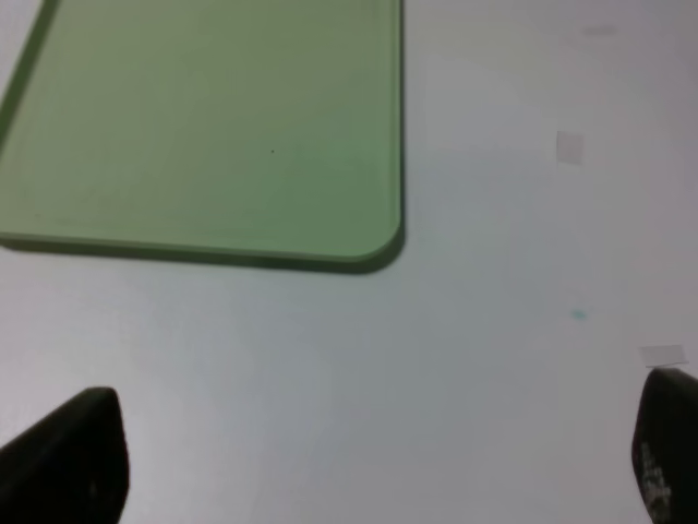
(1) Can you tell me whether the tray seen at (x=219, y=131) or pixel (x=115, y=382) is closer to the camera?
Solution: pixel (x=115, y=382)
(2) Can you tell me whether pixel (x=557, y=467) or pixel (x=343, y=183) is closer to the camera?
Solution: pixel (x=557, y=467)
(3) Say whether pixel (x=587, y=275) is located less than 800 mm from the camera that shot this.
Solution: yes
